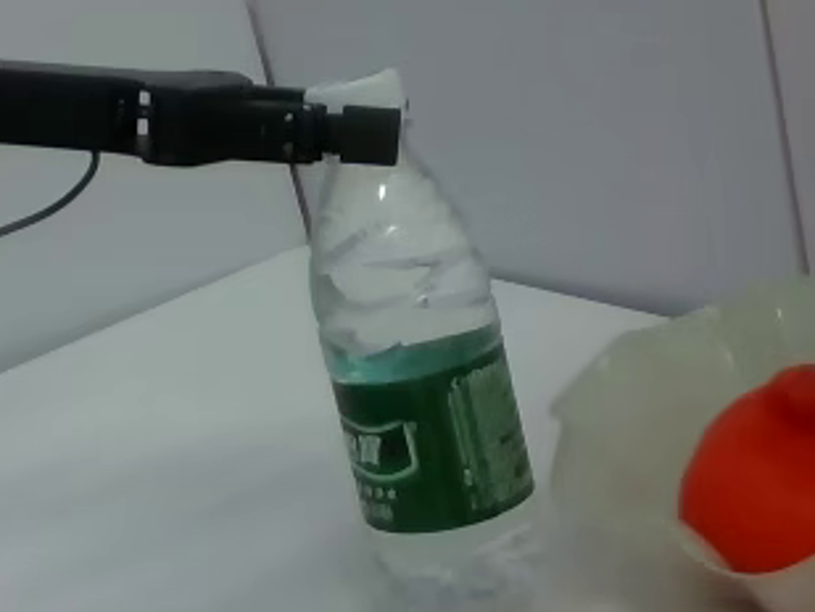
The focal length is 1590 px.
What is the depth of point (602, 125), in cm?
77.3
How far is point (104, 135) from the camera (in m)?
0.516
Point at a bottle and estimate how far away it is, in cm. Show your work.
Position in the image: (404, 307)
Opposite edges: (337, 400), (504, 361)
Span in pixels = sqrt((504 - 337)^2 + (400 - 361)^2) = 171 px
True span: about 5.5 cm
Distance = focal length * true span / span in pixels = 1590 * 5.5 / 171 = 51.1 cm
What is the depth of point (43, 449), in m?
0.845
